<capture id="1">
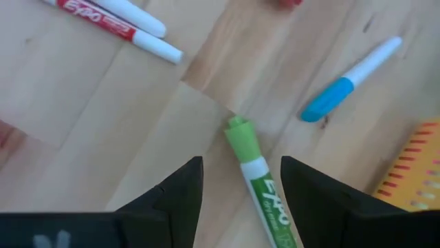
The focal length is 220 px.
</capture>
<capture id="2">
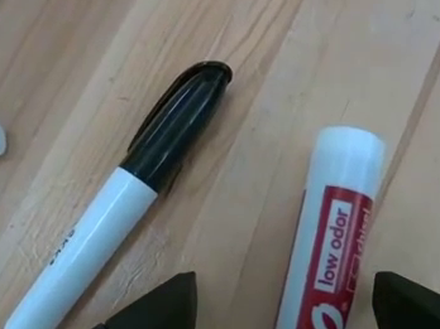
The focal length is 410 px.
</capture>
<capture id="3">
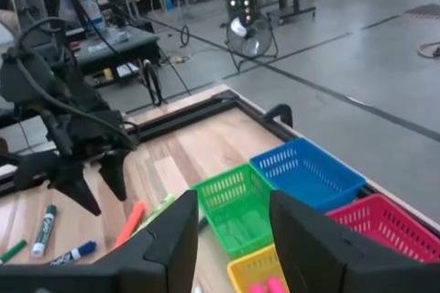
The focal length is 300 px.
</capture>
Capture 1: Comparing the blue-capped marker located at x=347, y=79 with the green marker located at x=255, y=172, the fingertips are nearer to the green marker.
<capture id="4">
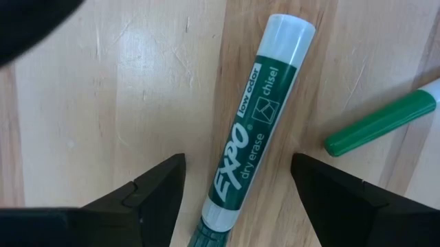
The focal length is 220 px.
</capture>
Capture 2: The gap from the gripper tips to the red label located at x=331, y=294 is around 0.02 m.
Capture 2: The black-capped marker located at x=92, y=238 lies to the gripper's left.
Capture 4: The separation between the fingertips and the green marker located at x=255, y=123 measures 0.03 m.
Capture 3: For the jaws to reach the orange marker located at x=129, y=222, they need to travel 0.14 m to the left, 0.25 m down and 0.34 m forward.
